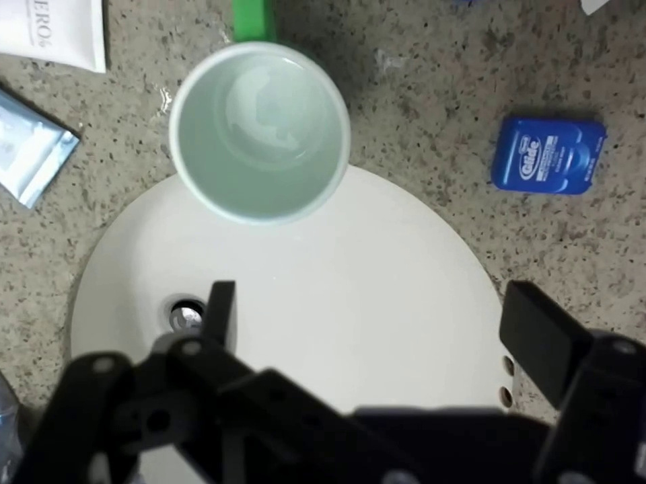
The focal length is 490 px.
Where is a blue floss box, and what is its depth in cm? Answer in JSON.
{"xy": [548, 156], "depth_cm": 26.7}
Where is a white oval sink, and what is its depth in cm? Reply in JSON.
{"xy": [378, 269], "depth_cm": 32.8}
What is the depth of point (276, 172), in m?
0.258
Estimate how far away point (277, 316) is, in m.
0.354
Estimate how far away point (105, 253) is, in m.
0.338
